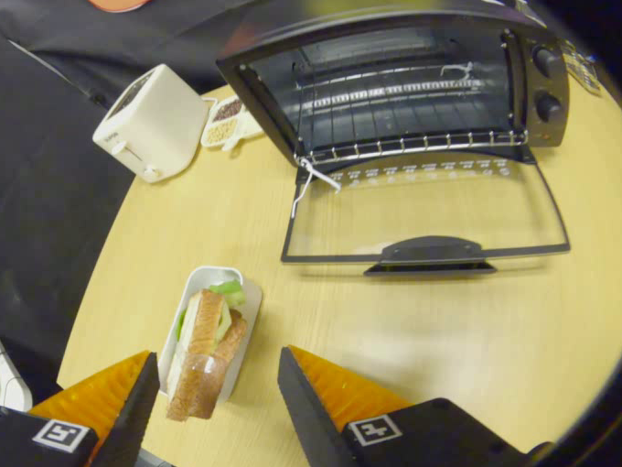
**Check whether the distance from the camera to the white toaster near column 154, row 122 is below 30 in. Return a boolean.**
True

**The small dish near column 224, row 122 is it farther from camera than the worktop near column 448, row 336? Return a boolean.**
True

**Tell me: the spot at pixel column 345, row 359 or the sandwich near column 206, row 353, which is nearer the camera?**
The sandwich near column 206, row 353

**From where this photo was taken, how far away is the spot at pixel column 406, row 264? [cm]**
23.8 cm

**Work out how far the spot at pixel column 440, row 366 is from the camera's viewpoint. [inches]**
8.3 in

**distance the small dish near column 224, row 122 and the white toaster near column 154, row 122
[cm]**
13.8 cm

